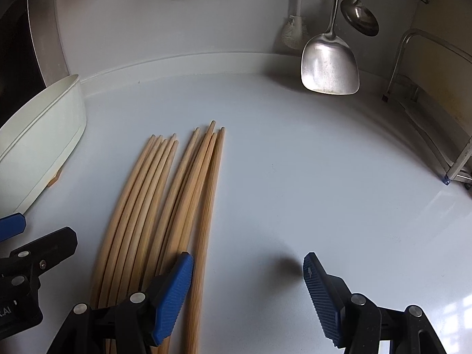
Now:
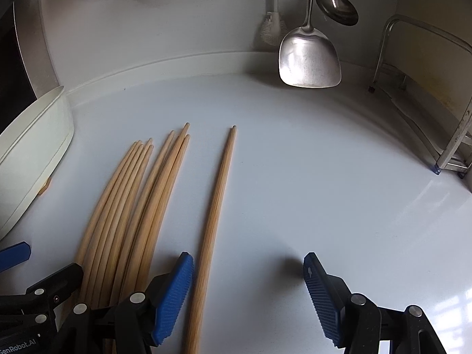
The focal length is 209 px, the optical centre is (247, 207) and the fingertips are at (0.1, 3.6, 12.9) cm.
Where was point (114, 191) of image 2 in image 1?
[136, 185]
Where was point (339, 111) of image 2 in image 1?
[357, 119]
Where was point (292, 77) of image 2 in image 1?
[313, 83]
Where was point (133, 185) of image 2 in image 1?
[159, 180]
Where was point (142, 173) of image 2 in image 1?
[168, 169]
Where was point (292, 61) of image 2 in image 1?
[314, 66]
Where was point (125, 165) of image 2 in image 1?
[147, 160]
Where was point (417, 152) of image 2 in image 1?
[429, 162]
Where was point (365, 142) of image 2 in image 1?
[381, 151]
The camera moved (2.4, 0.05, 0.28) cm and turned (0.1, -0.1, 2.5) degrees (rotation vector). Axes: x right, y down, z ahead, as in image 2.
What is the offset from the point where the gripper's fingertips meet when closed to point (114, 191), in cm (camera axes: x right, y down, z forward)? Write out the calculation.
Same point in image 1: (136, 185)
Lens distortion: too large to triangulate
Estimated depth: about 15.3 cm
Right of the camera: about -11.5 cm
Down from the camera: about -1.4 cm
From the fingertips = (right, down, depth) - fingertips = (-11.5, -1.4, 15.3) - (0.1, 3.6, 12.9) = (-11.6, -5.0, 2.4) cm
Between the fingers? no
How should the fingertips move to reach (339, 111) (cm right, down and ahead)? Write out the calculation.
Same point in image 1: (357, 119)
Lens distortion: too large to triangulate
Estimated depth: about 23.1 cm
Right of the camera: about 11.8 cm
Down from the camera: about -12.4 cm
From the fingertips = (right, down, depth) - fingertips = (11.8, -12.4, 23.1) - (0.1, 3.6, 12.9) = (11.7, -16.0, 10.2) cm
Between the fingers? no
